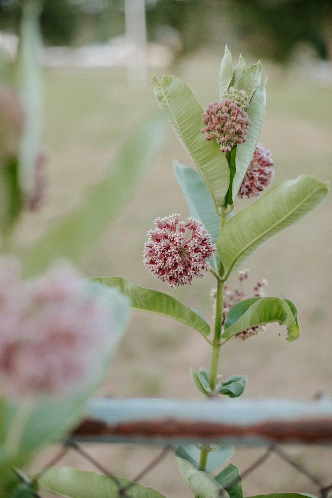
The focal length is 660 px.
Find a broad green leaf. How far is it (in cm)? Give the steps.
Pixel: (97, 204)
Edges: (33, 274), (163, 126)
Apparent size = √((163 - 33)² + (274 - 126)²) = 197 px
True size ≈ 13.0 cm
Depth = focal length × true size / apparent size = 660 × 13.0 / 197 = 43.6 cm
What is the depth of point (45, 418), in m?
0.42
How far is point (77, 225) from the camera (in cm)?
44.0
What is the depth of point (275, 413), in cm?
46.1
